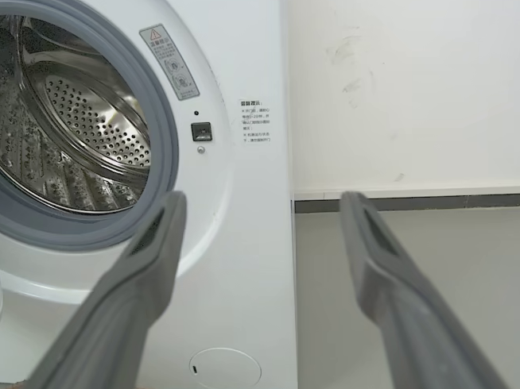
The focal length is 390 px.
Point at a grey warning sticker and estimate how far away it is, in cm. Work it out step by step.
Pixel: (154, 35)
Endpoints: (150, 27), (192, 97)
Size in pixels = sqrt((192 - 150)**2 + (97 - 27)**2) = 82 px
Actual size ~ 8.2 cm
Distance = focal length * actual size / size in pixels = 390 * 8.2 / 82 = 39.0 cm
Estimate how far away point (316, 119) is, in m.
1.026
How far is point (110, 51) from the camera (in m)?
0.412
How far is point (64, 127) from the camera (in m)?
0.875
